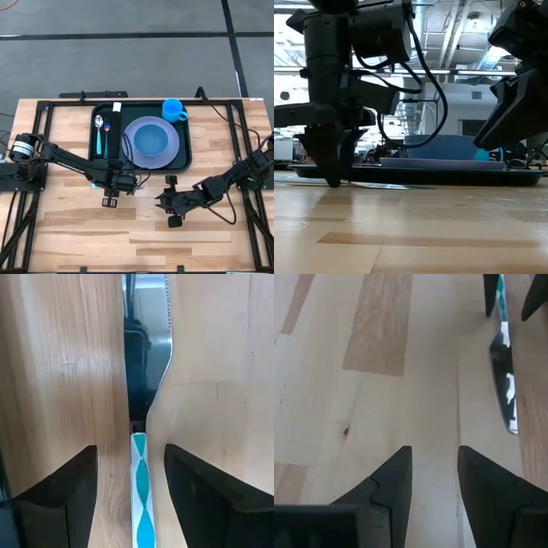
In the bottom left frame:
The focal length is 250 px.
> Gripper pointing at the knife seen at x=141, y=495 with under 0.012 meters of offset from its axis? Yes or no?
No
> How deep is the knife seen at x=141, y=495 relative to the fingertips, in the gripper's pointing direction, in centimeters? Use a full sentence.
Ignoring sideways offset, the knife seen at x=141, y=495 is ahead of the fingertips along the gripper's axis by 0.5 centimeters.
